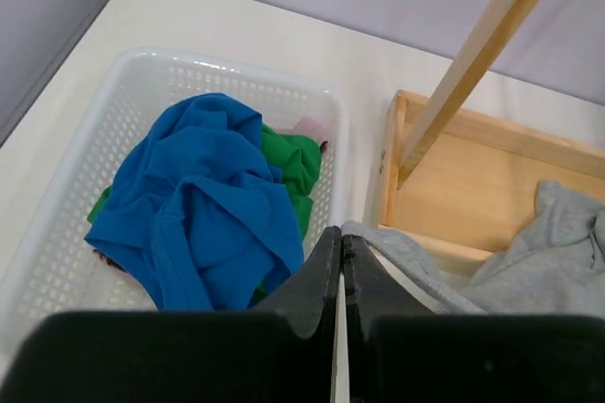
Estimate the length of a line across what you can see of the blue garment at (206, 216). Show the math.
Real size ≈ 16.1 cm
Endpoints: (143, 285), (263, 155)
Apparent size = √((263 − 143)² + (285 − 155)²) = 177 px
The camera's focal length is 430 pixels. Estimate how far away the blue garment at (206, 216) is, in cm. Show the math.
Depth = focal length × real size / apparent size = 430 × 16.1 / 177 = 39.1 cm
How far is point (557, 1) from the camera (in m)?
0.64
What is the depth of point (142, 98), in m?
0.49
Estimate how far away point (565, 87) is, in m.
0.78
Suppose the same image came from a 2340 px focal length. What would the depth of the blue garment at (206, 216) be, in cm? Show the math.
Depth = focal length × real size / apparent size = 2340 × 16.1 / 177 = 212.8 cm
